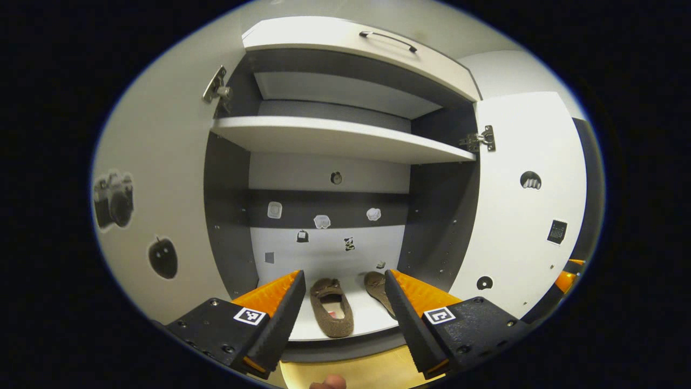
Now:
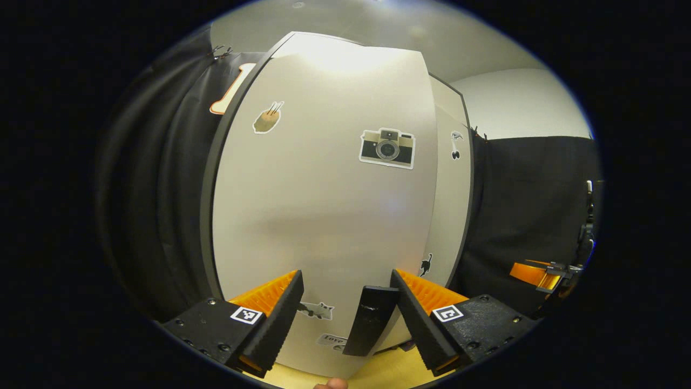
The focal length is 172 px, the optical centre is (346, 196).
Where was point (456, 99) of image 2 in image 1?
[465, 74]
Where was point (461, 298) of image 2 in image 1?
on the gripper
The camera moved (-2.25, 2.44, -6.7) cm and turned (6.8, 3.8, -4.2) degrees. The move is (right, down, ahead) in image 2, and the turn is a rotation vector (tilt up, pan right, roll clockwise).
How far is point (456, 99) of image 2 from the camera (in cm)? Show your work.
Match in image 1: (465, 74)
Lens distortion: too large to triangulate
Depth ≈ 34.5 cm
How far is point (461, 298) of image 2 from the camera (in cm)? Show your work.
Match in image 1: it moves with the camera, so can't triangulate
Depth ≈ 7.5 cm
